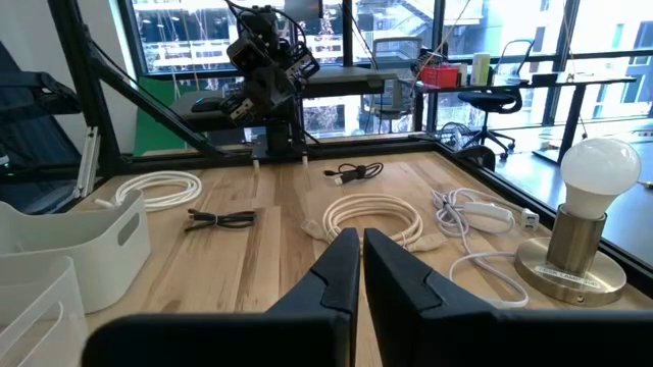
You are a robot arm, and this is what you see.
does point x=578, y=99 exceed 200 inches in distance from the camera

nope

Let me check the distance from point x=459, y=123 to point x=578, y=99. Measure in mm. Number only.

1117

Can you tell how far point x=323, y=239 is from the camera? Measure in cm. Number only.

44.5

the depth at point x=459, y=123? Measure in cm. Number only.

369.9

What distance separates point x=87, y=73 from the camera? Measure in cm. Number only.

63.3

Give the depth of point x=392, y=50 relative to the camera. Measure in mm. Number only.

3521

